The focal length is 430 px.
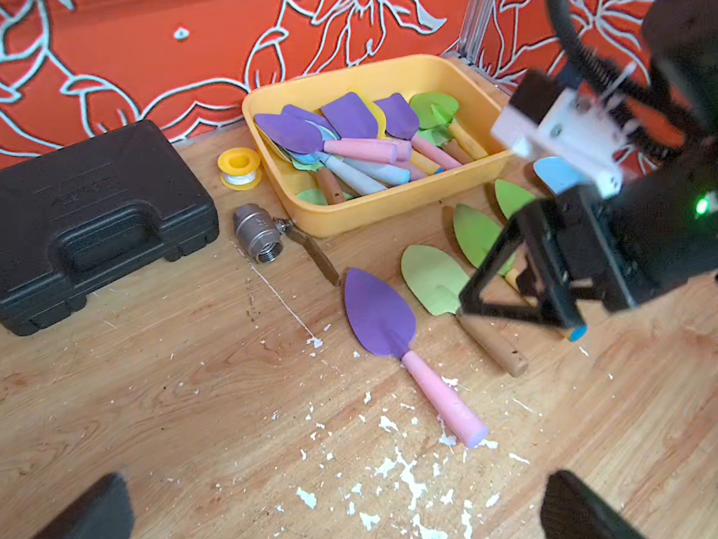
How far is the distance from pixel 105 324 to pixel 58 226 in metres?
0.11

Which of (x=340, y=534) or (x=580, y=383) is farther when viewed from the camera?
(x=580, y=383)

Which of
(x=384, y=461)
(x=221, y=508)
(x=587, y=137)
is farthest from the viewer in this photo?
(x=384, y=461)

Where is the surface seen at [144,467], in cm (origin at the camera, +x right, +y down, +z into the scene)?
(-19.1, 16.4, 37.6)

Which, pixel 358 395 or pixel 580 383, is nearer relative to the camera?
pixel 358 395

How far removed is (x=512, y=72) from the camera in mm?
862

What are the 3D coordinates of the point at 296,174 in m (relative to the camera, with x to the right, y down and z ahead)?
(-0.088, -0.125, 0.591)

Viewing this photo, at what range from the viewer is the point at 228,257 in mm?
515

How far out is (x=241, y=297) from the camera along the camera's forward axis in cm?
48.5

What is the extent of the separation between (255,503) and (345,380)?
0.435 feet

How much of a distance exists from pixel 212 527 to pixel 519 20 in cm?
88.5

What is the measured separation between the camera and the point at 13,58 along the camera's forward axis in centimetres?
45.4

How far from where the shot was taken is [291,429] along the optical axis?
1.349 ft

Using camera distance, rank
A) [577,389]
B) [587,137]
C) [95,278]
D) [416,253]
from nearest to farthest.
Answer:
[587,137] → [95,278] → [577,389] → [416,253]

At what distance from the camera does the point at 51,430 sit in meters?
0.38

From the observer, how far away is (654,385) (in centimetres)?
48.2

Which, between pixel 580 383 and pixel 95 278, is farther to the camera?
pixel 580 383

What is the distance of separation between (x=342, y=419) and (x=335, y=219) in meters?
0.21

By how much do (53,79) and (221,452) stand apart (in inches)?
18.09

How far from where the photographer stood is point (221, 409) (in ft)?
1.35

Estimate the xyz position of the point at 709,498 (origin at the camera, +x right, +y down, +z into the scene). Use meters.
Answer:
(0.320, 0.196, 0.422)

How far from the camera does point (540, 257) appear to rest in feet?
0.88

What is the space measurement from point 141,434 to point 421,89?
615 millimetres
